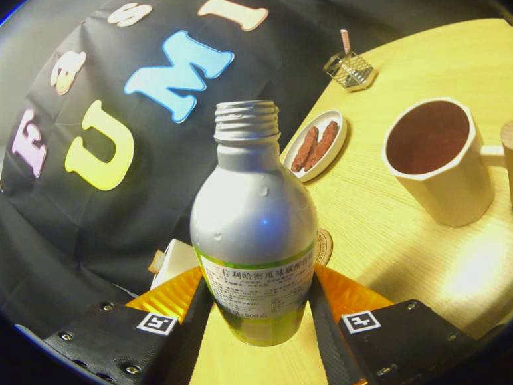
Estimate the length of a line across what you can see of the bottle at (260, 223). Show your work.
Real size ≈ 5.7 cm
Endpoints: (190, 223), (317, 223)
Apparent size = 317 − 190 = 127 px
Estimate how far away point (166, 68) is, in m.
0.619
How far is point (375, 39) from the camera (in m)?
0.635
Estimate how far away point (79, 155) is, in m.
0.603
